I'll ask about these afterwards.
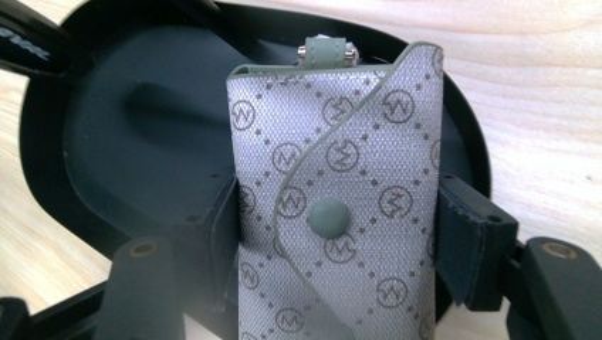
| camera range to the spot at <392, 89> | 7.4 cm |
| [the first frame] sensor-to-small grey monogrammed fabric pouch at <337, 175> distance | 7.8 cm |
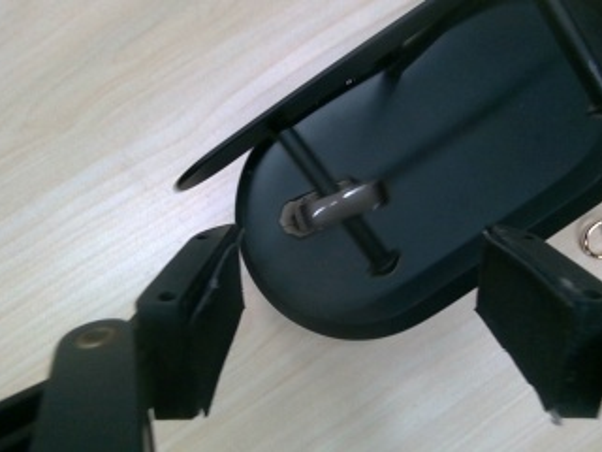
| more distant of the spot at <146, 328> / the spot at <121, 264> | the spot at <121, 264> |
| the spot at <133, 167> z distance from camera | 26.5 cm |
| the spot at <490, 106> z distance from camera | 26.7 cm |
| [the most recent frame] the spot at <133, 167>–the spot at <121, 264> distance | 6.3 cm |
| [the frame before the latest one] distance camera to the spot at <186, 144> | 19.5 cm |
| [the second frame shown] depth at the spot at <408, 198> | 27.0 cm |
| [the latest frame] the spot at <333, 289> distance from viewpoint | 27.2 cm |
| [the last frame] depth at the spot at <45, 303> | 26.8 cm |
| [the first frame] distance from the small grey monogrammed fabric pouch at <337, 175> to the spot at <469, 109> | 6.7 cm |
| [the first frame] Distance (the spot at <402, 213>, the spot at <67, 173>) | 25.6 cm |
